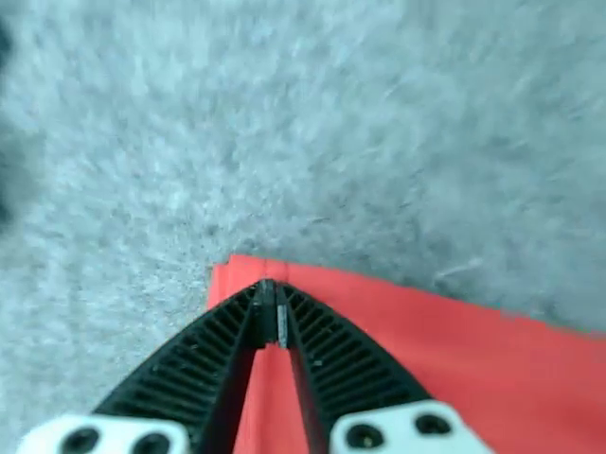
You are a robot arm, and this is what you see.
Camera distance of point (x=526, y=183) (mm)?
Maybe 149 mm.
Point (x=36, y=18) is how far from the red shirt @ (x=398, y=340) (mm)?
Best guess: 151 mm.
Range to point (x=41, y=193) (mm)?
That's 147 mm.
